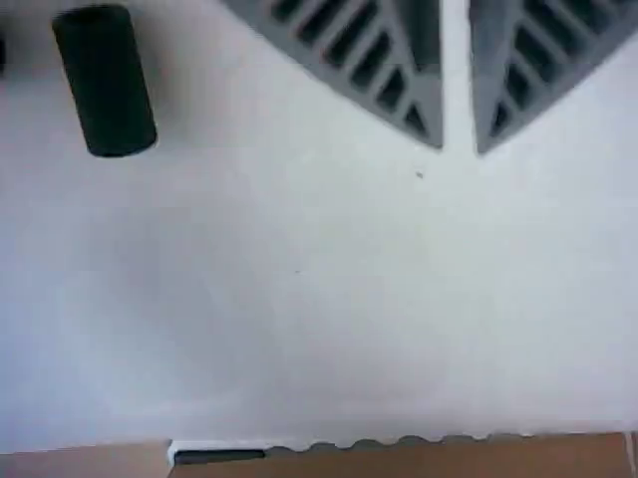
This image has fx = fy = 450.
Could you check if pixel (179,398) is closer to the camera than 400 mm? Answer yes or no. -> Yes
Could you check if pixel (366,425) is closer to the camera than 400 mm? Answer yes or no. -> Yes
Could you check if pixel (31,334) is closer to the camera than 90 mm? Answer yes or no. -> No
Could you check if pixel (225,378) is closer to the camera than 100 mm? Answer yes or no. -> No
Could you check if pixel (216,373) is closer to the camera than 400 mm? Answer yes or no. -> Yes
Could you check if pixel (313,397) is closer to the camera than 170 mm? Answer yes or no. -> No
